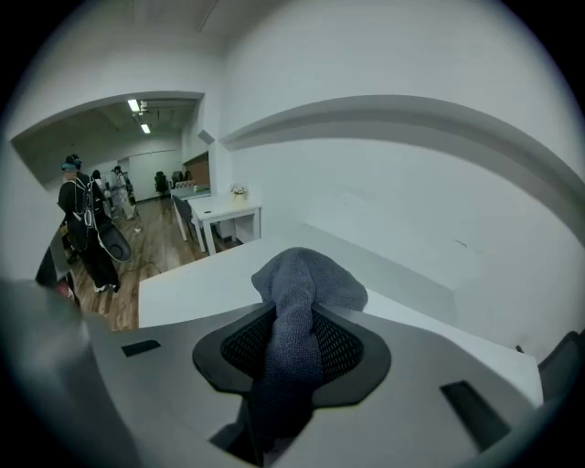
### From this vantage point, how far off is the cloth @ x=305, y=279?
0.3 ft.

### Quick one: depth of the spot at pixel x=196, y=257?
5.3 ft.

### Is the spot at pixel x=231, y=161 set back farther from the camera than the spot at pixel x=271, y=216? Write 1 for yes and 0 for no.
1

### From where this photo was taken, how far away is the spot at pixel x=339, y=256?
2.1 ft.

